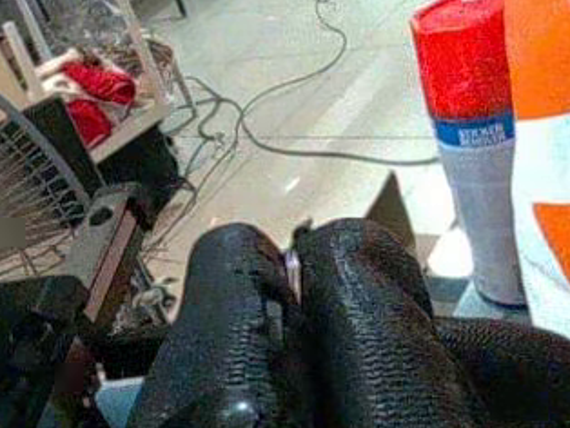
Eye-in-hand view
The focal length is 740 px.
### What distance separates point column 541, row 285 from the camera? Answer in a sentence.
Judging by eye, point column 541, row 285 is 30.1 cm from the camera.

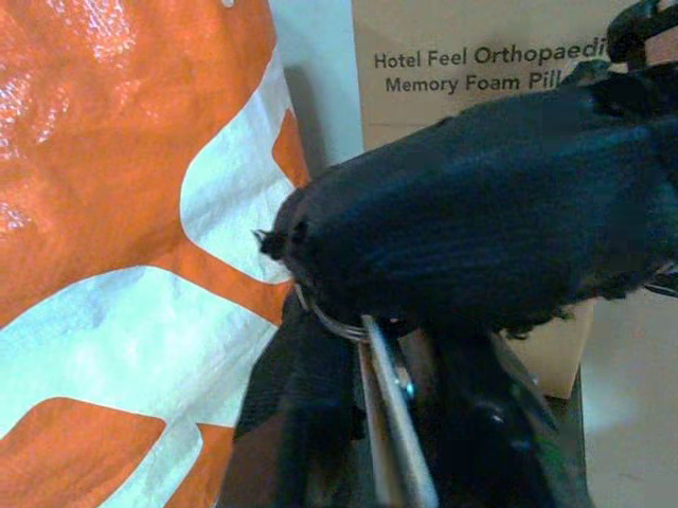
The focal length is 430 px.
### What distance separates point column 51, row 34 from the camera? Answer in a sentence.
Judging by eye, point column 51, row 34 is 16.4 cm from the camera.

